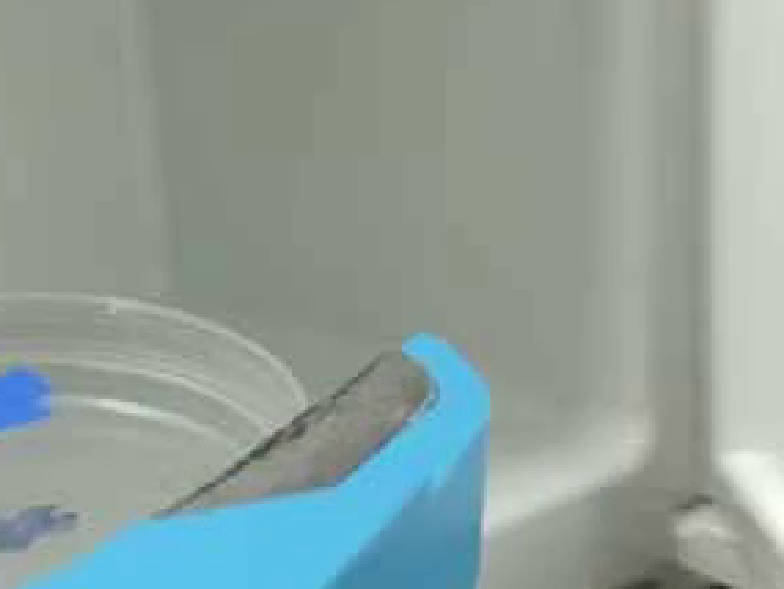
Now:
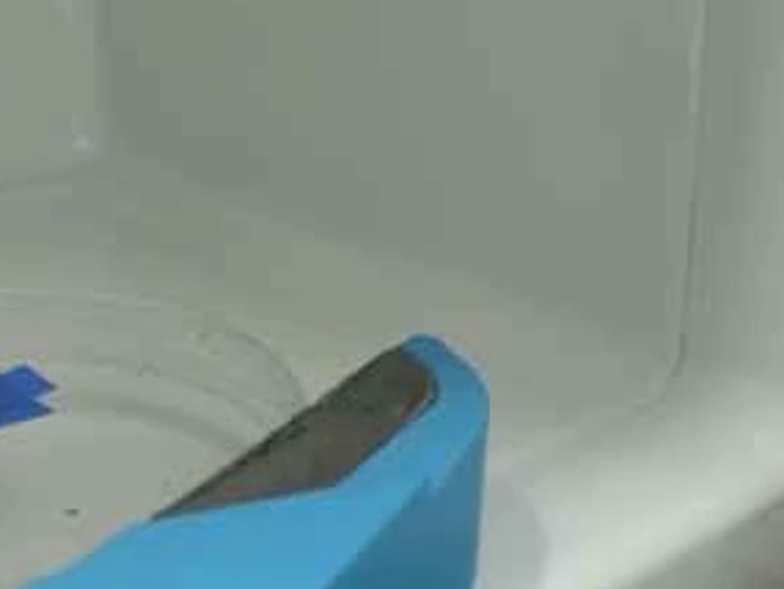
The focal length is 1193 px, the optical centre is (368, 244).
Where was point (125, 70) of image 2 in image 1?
[183, 228]
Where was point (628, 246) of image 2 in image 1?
[528, 331]
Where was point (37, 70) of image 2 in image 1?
[117, 231]
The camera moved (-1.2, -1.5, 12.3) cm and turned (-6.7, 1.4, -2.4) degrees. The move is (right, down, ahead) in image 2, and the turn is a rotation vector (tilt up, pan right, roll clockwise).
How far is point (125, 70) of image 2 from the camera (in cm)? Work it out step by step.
In image 1: (183, 228)
Lens distortion: small
Corrected for the turn = (183, 228) rotated by (6.7, -1.4, 2.4) degrees = (155, 79)
Shift in x = 155 - 125 = 30 px
Pixels from centre = 155 - 368 = -213 px
Depth = (focal length × move right - pixels from centre × move ahead) / shift = (1193 × (-1.2) - (-213) × 12.3) / 30 = (-1431.6 - (-2619.9)) / 30 = 1188.3 / 30 = 39.6 cm
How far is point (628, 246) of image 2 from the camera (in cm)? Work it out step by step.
In image 1: (528, 331)
Lens distortion: small
Corrected for the turn = (528, 331) rotated by (6.7, -1.4, 2.4) degrees = (497, 197)
Shift in x = 497 - 628 = -131 px
Pixels from centre = 497 - 368 = 129 px
Depth = (focal length × move right - pixels from centre × move ahead) / shift = (1193 × (-1.2) - 129 × 12.3) / (-131) = (-1431.6 - 1586.7) / (-131) = -3018.3 / (-131) = 23.0 cm
